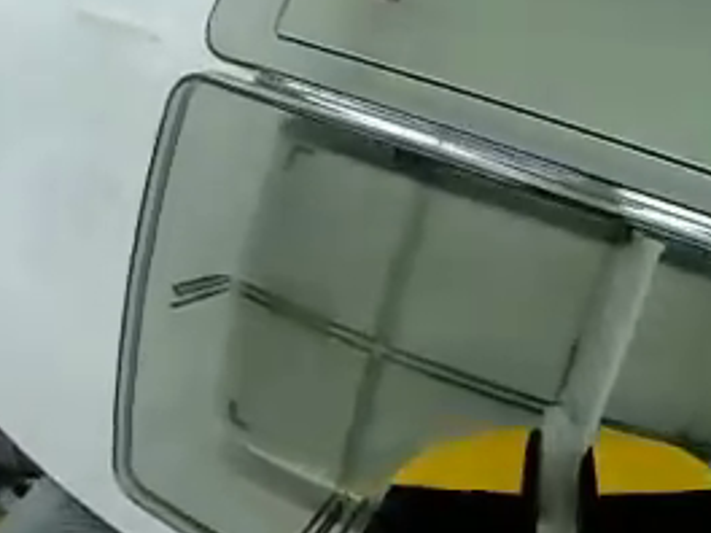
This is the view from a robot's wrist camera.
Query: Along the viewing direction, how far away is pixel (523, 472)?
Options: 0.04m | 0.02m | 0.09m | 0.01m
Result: 0.09m
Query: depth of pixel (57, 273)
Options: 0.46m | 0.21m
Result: 0.21m
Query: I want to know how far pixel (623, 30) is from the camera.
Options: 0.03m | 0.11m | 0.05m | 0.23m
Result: 0.11m
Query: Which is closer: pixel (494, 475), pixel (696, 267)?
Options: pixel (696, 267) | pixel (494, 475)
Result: pixel (494, 475)
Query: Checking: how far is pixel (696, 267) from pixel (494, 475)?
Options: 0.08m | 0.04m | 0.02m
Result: 0.08m
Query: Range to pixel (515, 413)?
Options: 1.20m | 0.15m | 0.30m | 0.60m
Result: 0.15m
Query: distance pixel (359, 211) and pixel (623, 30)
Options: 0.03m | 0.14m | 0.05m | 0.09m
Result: 0.09m
